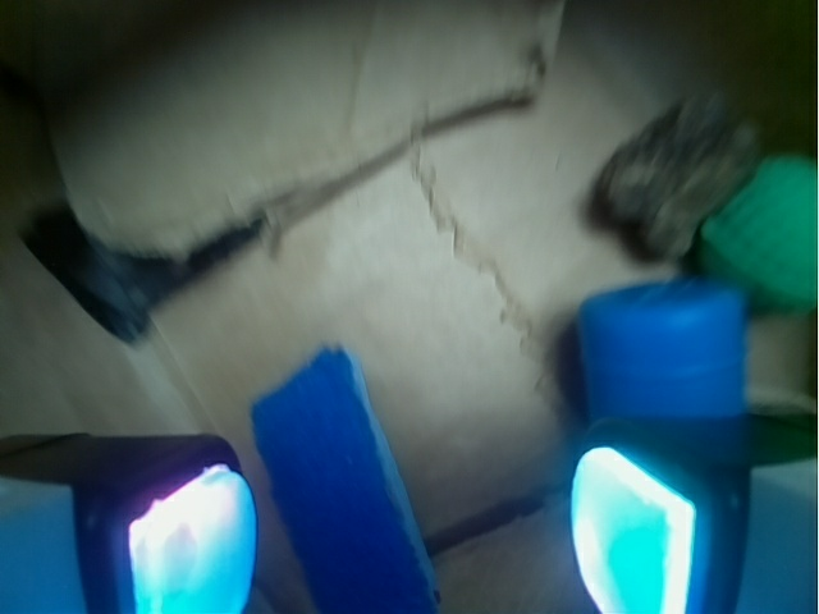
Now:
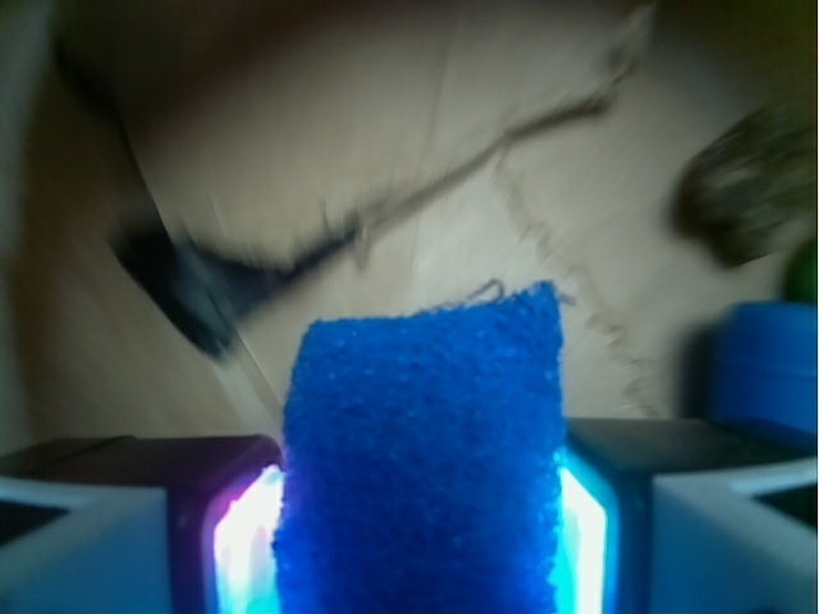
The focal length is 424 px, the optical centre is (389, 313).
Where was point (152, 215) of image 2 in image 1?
[67, 204]
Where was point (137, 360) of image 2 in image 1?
[46, 348]
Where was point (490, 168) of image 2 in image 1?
[410, 157]
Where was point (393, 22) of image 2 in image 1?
[315, 4]
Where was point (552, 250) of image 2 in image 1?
[466, 243]
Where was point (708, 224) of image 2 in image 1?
[621, 221]
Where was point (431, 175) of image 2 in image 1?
[346, 165]
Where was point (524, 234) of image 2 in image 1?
[438, 227]
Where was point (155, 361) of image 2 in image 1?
[65, 350]
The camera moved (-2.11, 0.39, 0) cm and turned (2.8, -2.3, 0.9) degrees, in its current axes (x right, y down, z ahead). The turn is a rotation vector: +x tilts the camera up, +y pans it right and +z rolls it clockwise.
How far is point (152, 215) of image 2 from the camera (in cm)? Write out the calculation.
In image 1: (67, 204)
Lens distortion: too large to triangulate
Depth ≈ 12.8 cm
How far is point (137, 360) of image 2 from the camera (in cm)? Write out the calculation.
In image 1: (46, 348)
Lens distortion: too large to triangulate
Depth ≈ 11.3 cm
